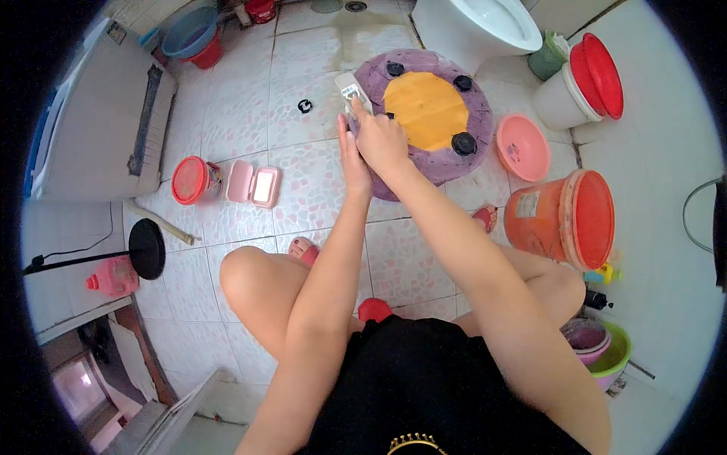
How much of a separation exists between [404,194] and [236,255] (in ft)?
0.851

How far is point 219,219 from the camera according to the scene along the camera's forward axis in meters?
0.669

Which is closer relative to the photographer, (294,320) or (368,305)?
(294,320)

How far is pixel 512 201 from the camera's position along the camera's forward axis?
30.45 inches

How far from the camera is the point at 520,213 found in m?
0.695

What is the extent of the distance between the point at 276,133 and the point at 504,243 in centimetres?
93.2

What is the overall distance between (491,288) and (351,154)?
292mm

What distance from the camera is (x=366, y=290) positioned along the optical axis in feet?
2.472

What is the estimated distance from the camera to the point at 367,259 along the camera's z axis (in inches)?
29.45

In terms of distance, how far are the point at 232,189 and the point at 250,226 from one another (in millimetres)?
140

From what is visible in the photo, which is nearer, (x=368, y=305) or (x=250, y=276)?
(x=250, y=276)

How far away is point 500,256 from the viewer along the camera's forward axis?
270 millimetres

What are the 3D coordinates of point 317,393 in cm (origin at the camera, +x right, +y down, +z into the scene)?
(-6.5, 17.7, 21.0)

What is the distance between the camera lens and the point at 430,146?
1.363 feet

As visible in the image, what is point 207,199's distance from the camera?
0.646m

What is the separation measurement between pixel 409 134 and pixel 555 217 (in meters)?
0.465

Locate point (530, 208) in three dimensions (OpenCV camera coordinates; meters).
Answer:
(0.508, -0.084, 0.637)

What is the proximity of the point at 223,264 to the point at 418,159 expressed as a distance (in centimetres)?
37.5

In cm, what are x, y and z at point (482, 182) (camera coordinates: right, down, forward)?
(39.6, -18.9, 78.5)

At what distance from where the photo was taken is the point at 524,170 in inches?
30.61
